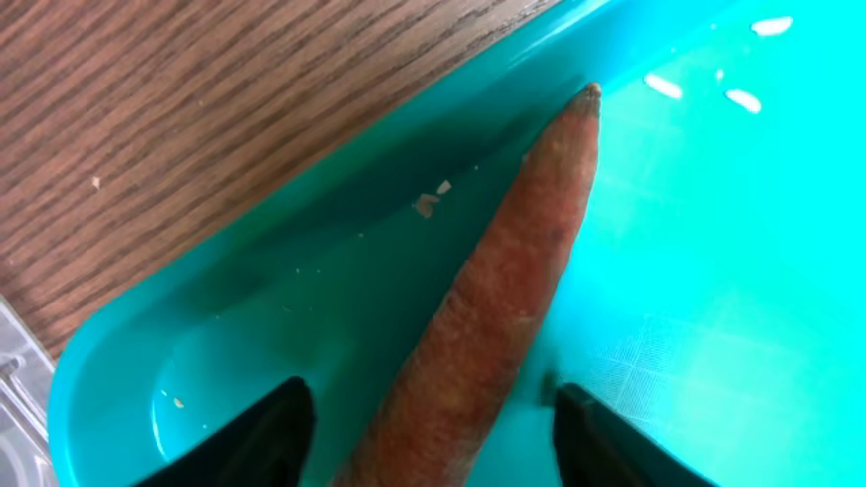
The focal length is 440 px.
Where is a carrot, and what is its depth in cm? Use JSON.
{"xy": [430, 425], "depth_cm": 8.5}
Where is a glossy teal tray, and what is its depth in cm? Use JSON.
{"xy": [705, 325], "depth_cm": 9.4}
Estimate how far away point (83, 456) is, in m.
0.106
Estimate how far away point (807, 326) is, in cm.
9.2
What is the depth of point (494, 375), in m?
0.085
